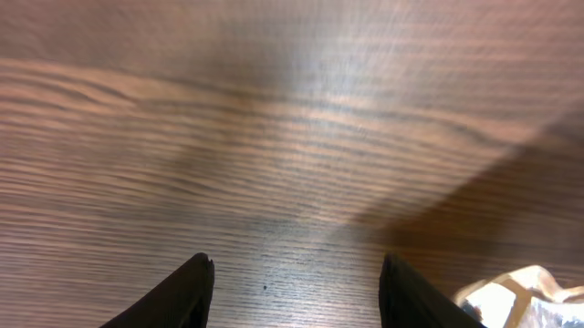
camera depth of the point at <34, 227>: 6 inches
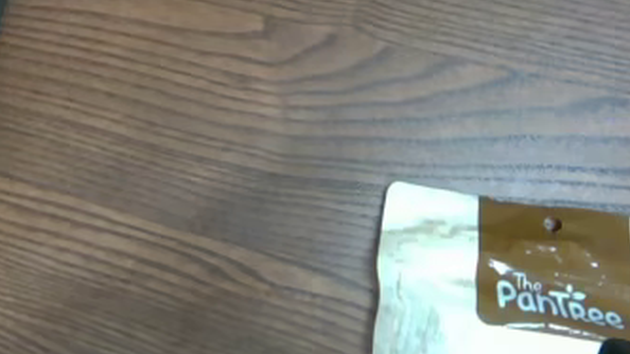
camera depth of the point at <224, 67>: 13 inches
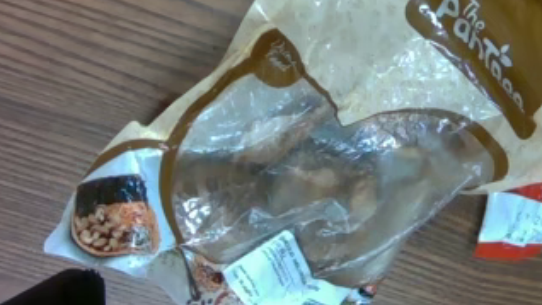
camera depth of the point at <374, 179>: 9 inches
